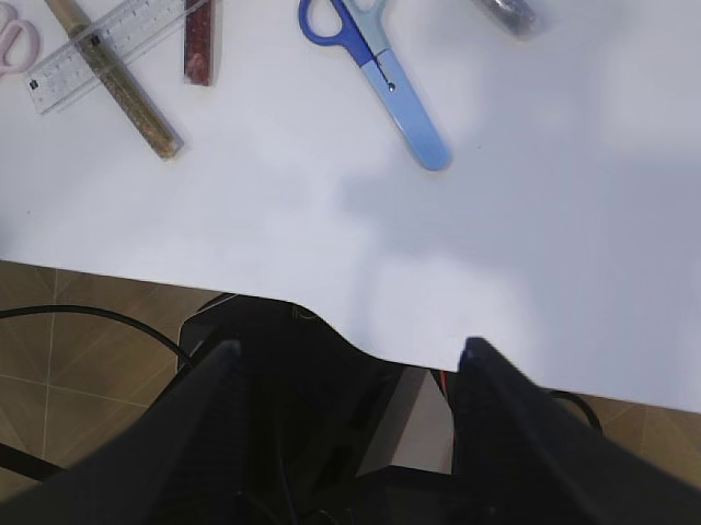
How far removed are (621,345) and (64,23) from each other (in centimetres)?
36.7

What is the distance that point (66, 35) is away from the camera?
1.130ft

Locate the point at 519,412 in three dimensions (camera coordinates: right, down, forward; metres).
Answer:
(0.026, 0.027, 0.086)

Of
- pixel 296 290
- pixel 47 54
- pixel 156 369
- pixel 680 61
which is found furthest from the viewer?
pixel 156 369

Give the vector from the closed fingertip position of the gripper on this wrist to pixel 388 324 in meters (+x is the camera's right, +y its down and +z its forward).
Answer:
(0.021, 0.021, 0.178)

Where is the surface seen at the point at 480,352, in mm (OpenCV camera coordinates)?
(25, 22, 108)

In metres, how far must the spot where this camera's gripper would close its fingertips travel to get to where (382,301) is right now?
0.180

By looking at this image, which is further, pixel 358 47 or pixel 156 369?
pixel 156 369

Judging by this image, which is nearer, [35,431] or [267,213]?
[267,213]

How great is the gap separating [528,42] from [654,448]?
946 mm

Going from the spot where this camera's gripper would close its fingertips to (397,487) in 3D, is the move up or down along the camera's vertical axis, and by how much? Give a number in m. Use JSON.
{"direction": "down", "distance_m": 0.099}

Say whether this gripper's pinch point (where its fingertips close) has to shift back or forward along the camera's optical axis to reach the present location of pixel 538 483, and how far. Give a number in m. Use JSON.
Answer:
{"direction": "back", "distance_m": 0.047}

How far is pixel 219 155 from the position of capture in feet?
1.053

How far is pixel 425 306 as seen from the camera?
0.294 metres

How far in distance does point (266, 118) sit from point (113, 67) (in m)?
0.099

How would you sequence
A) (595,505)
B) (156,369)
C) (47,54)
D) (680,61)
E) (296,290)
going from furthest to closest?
(156,369)
(47,54)
(296,290)
(680,61)
(595,505)

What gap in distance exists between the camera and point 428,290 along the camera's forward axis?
0.293m

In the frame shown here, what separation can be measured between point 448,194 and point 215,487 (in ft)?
0.716

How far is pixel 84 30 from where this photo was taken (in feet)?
1.075

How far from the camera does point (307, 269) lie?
30.9 cm

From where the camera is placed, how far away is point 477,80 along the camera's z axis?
11.13 inches

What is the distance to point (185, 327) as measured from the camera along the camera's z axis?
103.5cm

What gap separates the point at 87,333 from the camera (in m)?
1.281

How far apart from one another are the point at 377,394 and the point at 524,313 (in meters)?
0.543

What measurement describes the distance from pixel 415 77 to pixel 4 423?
1513 millimetres

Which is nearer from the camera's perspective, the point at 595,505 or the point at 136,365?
the point at 595,505

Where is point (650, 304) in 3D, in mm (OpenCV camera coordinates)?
(145, 31, 265)
